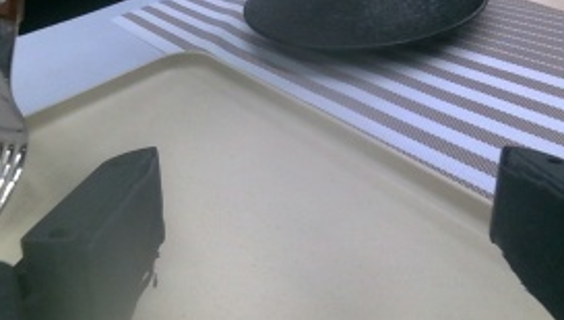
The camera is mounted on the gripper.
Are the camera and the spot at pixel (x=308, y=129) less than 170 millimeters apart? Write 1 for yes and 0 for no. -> 0
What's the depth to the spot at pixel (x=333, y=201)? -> 228 millimeters.
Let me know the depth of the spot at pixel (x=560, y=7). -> 406 millimeters.
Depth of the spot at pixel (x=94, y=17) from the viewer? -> 487 millimeters.
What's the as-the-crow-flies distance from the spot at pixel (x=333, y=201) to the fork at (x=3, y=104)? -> 187 millimeters.
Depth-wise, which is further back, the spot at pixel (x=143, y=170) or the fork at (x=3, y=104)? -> The fork at (x=3, y=104).
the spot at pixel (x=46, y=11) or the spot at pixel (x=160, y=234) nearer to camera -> The spot at pixel (x=160, y=234).
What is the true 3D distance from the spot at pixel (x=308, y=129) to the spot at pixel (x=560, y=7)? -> 302 millimeters.
